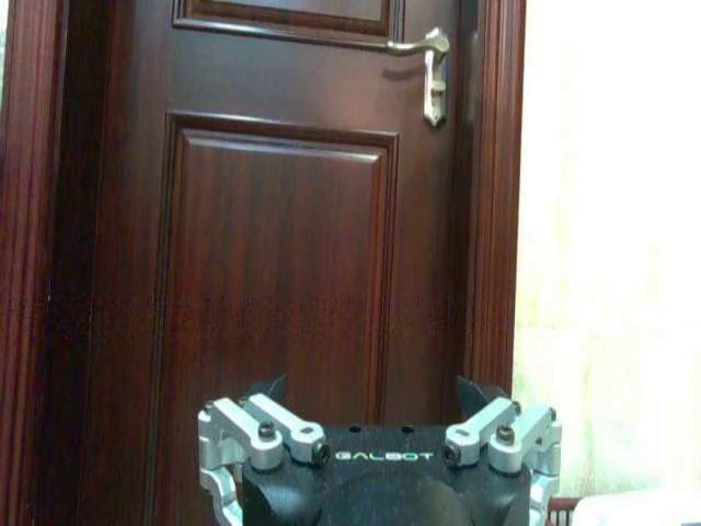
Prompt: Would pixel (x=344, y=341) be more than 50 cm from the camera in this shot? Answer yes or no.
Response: Yes

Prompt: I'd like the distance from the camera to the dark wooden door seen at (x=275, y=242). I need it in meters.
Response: 0.689 m

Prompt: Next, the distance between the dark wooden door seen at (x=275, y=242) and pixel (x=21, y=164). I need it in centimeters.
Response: 39.8 cm

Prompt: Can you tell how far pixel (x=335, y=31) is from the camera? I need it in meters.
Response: 0.709 m

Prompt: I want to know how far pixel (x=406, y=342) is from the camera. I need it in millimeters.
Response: 696 mm

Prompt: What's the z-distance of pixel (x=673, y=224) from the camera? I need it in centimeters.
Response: 63.0 cm

